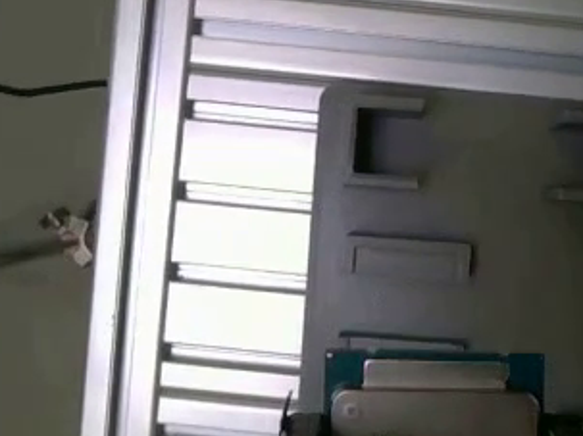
<question>What is the depth value of the gray fixture plate at pixel (526, 260)? [centimetres] Round it.</question>
<answer>Looks like 35 cm.</answer>
<question>What is the depth value of the point at (316, 93)? [centimetres] Round it.</question>
<answer>Looks like 37 cm.</answer>
<question>What is the depth value of the point at (381, 283)? [centimetres] Round it.</question>
<answer>Looks like 36 cm.</answer>
<question>What is the depth value of the point at (391, 337)? [centimetres] Round it.</question>
<answer>Looks like 35 cm.</answer>
<question>What is the depth value of the point at (89, 108)? [centimetres] Round it.</question>
<answer>Looks like 125 cm.</answer>
<question>What is the depth value of the point at (443, 31)? [centimetres] Round it.</question>
<answer>Looks like 36 cm.</answer>
<question>Estimate how far from the lens the point at (547, 256) is. [centimetres] Round it.</question>
<answer>That's 35 cm.</answer>
<question>Range to the point at (181, 10)? [centimetres] Round it.</question>
<answer>Around 37 cm.</answer>
